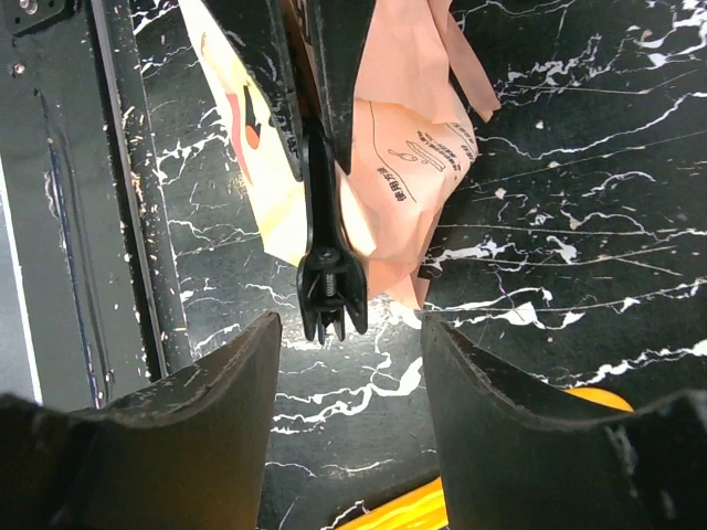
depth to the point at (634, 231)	26.2 cm
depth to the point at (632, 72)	26.0 cm
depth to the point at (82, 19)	37.1 cm
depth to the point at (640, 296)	26.1 cm
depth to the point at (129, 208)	37.2 cm
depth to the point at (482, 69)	28.4 cm
